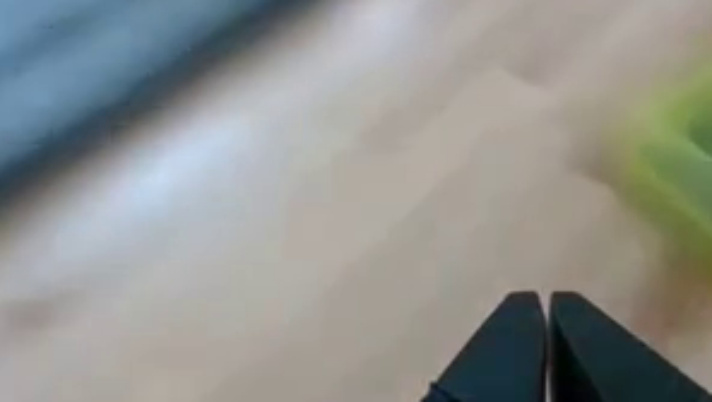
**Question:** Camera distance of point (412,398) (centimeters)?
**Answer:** 40.0 centimeters.

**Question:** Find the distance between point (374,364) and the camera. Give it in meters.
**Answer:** 0.416 meters.

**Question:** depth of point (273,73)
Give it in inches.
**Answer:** 22.9 inches.

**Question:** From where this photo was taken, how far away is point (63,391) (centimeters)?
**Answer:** 43.6 centimeters.

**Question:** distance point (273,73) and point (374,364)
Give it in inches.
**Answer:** 9.9 inches.

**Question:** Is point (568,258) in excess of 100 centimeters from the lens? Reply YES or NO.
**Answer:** NO.

